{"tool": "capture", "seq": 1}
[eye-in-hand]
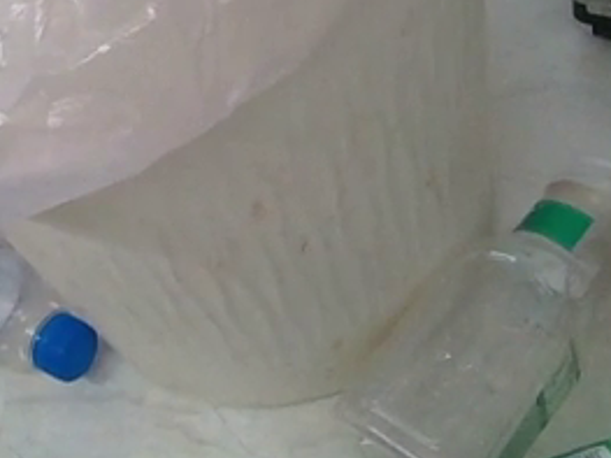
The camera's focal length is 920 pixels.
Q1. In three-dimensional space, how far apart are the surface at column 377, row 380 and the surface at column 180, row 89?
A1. Around 0.190 m.

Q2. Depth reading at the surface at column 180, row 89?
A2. Around 0.205 m.

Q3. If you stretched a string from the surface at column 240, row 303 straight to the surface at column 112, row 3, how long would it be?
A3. Around 0.175 m.

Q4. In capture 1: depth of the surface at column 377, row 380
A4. Around 0.364 m.

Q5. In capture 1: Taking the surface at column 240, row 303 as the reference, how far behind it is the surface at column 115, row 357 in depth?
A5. Around 0.116 m.

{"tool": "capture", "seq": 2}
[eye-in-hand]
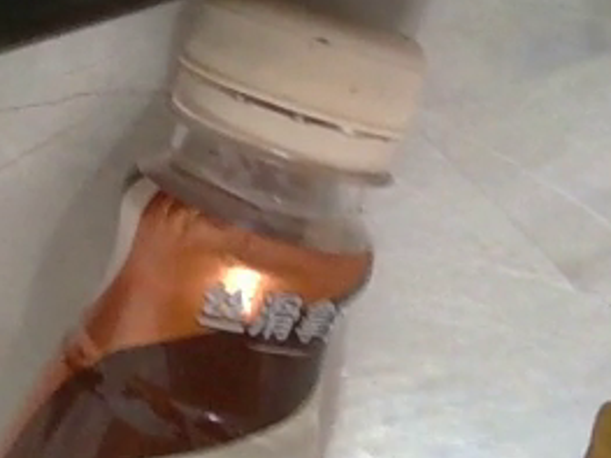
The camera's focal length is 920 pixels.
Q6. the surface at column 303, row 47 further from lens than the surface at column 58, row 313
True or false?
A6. False.

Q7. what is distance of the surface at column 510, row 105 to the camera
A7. Around 0.141 m.

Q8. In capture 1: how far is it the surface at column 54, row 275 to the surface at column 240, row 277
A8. Around 0.080 m.

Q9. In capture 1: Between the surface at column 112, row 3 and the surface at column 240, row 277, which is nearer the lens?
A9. The surface at column 112, row 3.

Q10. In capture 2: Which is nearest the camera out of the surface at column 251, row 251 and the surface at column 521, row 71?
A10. The surface at column 251, row 251.

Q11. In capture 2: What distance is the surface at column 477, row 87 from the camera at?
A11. Around 0.141 m.

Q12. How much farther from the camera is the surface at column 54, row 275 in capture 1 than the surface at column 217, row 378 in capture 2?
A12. 0.236 m.

